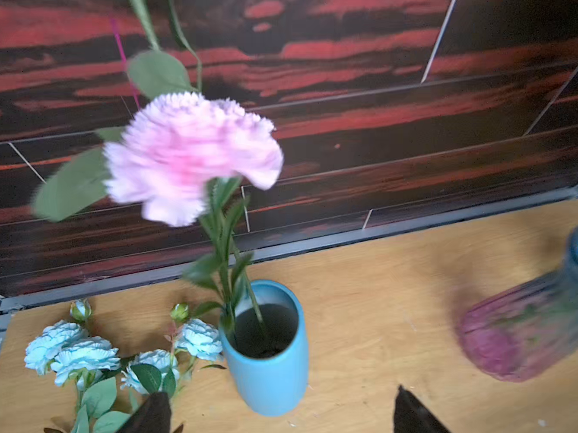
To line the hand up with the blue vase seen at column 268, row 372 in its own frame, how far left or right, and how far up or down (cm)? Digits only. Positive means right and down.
(-0.6, 12.0)
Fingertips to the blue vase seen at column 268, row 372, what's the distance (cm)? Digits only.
16.4
